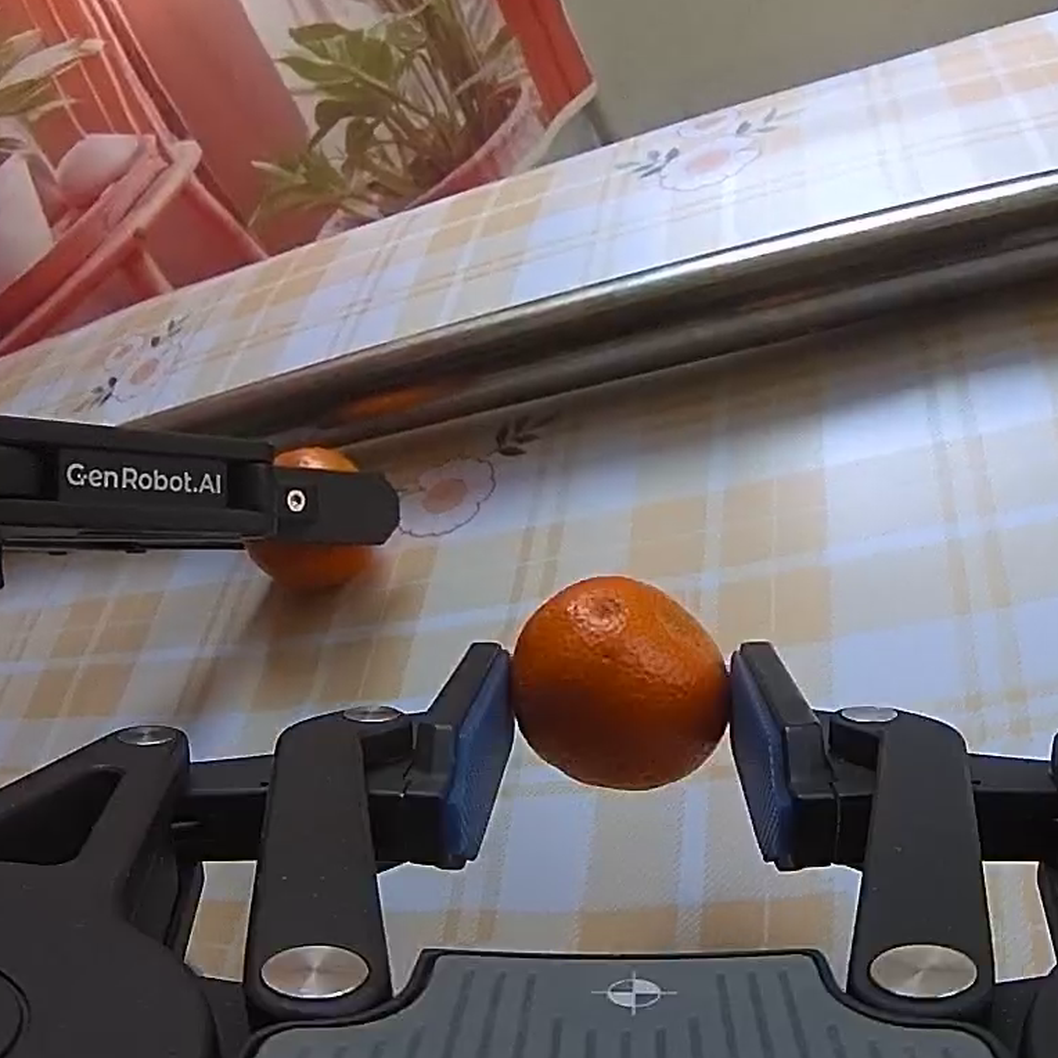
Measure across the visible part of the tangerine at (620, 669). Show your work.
Actual size ≈ 2.9 cm
Endpoints: (612, 787), (628, 578)
Size in pixels = √((628 - 612)² + (787 - 578)²) = 210 px
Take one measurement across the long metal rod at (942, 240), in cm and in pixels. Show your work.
Actual size ≈ 2.7 cm
Endpoints: (933, 198), (957, 304)
Size in pixels = √((957 - 933)² + (304 - 198)²) = 109 px
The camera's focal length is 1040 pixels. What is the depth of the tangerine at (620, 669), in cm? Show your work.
Depth = focal length · actual size / size in pixels = 1040 · 2.9 / 210 = 14.4 cm
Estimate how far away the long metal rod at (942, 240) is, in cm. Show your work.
Depth = focal length · actual size / size in pixels = 1040 · 2.7 / 109 = 25.8 cm
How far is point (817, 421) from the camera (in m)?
0.253
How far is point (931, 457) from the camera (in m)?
0.230
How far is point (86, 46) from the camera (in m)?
0.747
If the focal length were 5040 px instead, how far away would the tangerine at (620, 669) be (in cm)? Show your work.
Depth = focal length · actual size / size in pixels = 5040 · 2.9 / 210 = 69.6 cm
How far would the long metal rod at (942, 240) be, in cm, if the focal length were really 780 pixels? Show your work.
Depth = focal length · actual size / size in pixels = 780 · 2.7 / 109 = 19.3 cm
